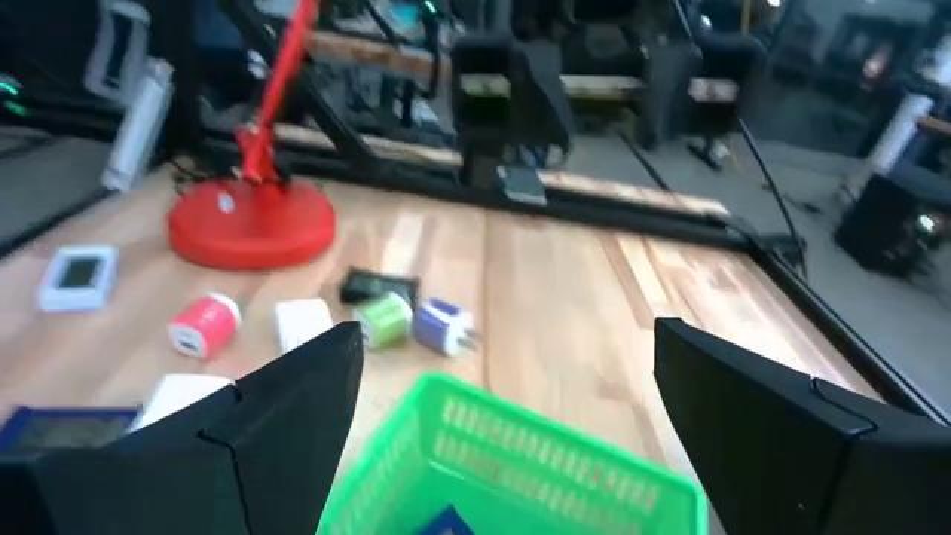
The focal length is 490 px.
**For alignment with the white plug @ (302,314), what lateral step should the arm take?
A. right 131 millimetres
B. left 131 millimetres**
B. left 131 millimetres

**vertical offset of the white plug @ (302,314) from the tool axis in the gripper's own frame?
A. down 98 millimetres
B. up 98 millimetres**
A. down 98 millimetres

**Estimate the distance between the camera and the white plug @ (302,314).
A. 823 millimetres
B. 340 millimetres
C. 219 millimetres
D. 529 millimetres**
B. 340 millimetres

